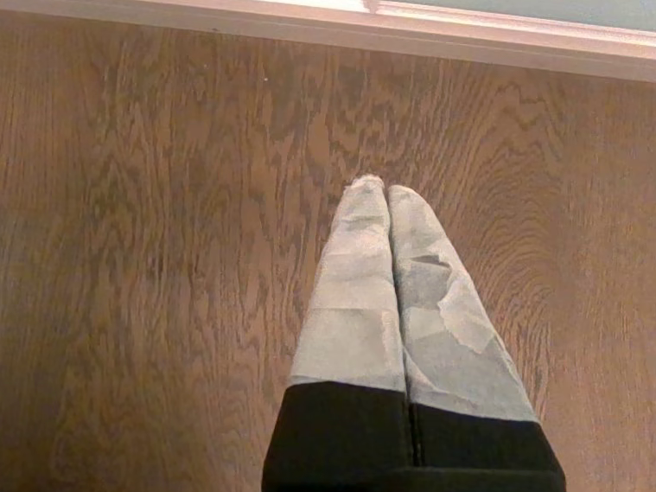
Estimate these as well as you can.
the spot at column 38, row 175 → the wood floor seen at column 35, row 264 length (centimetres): 9.9
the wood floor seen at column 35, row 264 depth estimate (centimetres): 61.9
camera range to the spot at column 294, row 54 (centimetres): 63.6
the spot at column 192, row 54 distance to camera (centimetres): 63.2
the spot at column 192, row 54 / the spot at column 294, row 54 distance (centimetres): 11.7
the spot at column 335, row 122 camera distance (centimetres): 63.5
